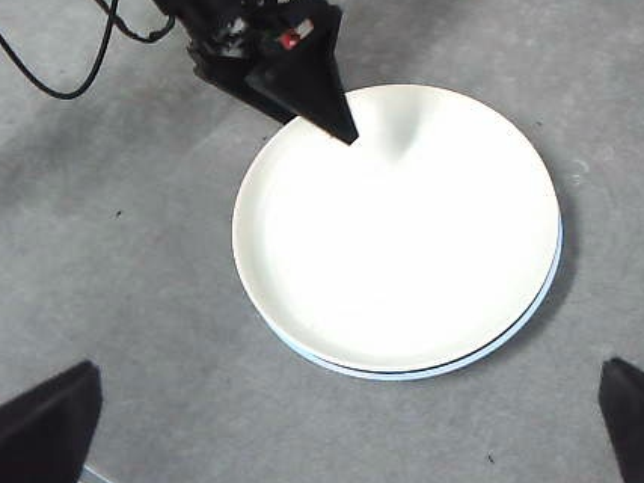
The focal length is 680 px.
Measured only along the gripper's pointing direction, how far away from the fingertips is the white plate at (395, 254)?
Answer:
11.7 inches.
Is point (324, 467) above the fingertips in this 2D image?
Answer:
No.
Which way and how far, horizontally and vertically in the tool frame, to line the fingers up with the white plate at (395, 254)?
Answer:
Right by 1.2 inches and down by 4.3 inches.
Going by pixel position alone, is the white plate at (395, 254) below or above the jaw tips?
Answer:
Above.
